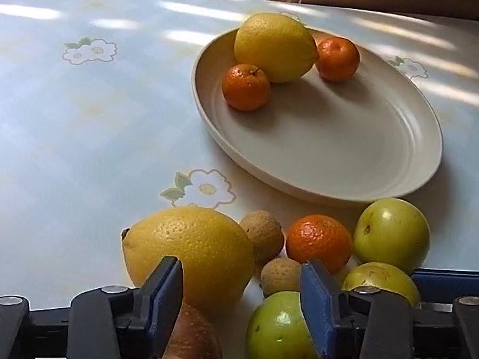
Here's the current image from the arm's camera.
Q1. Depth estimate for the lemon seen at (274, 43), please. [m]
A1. 0.349 meters

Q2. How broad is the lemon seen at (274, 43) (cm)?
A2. 6.2 centimeters

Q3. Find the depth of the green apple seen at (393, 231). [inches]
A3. 10.2 inches

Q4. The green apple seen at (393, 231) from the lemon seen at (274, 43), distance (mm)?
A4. 166 millimeters

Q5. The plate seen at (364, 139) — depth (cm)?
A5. 36.4 centimeters

